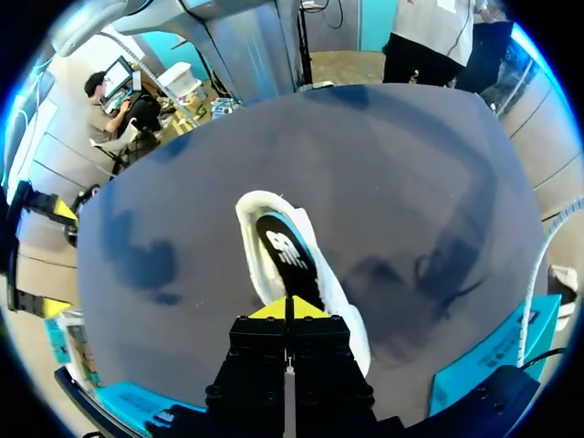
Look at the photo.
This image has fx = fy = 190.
Prompt: Which is closer: the point at [265, 154], the black insole at [282, 252]?
Response: the black insole at [282, 252]

Prompt: Which is closer: the point at [414, 246], the point at [258, 124]?
Response: the point at [414, 246]

Prompt: Which is closer: the point at [182, 318], the point at [284, 286]?
Response: the point at [284, 286]

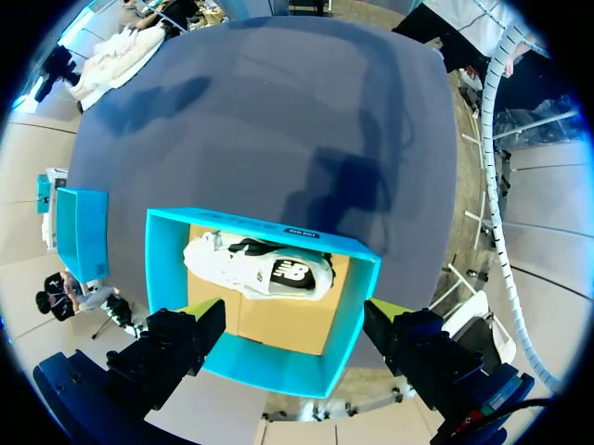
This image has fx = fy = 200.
Prompt: Which is closer: the point at [188, 293], the teal shoebox at [278, 362]?
Response: the teal shoebox at [278, 362]

Prompt: Which is closer: the point at [250, 93], the point at [260, 277]?
Response: the point at [260, 277]

Prompt: Which is closer: the point at [198, 284], the point at [343, 111]?
Response: the point at [343, 111]

